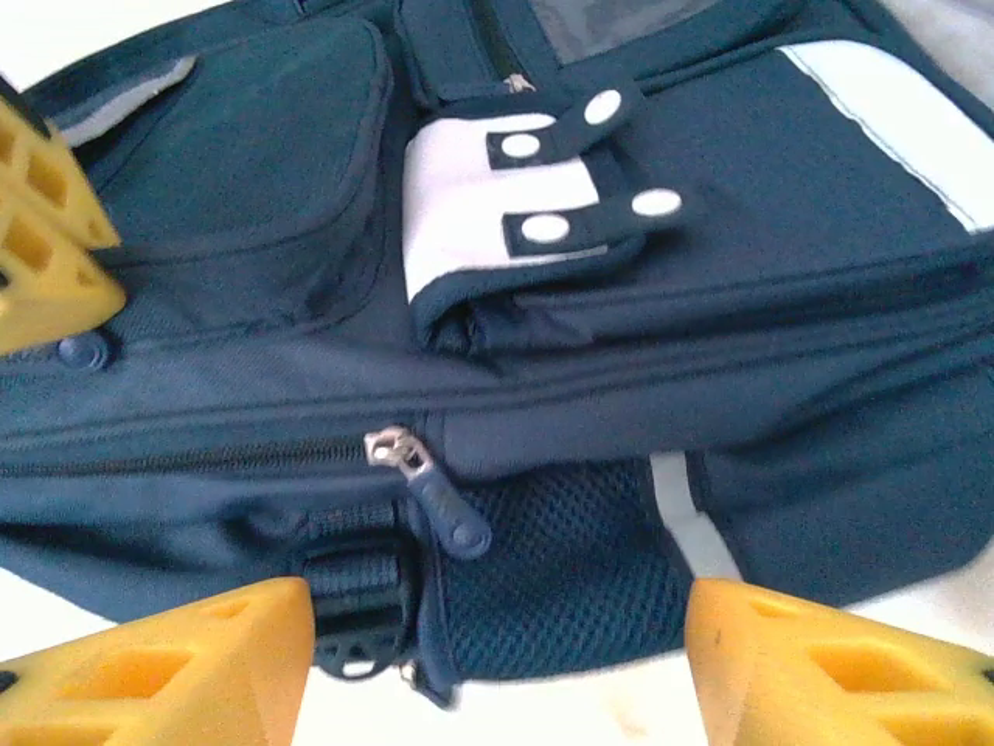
Locate the zip pocket near [208, 482] first; is the black buckle near [367, 614] on its left or right side in the image? right
In the image, does the black buckle near [367, 614] appear up or down from the zip pocket near [208, 482]? down
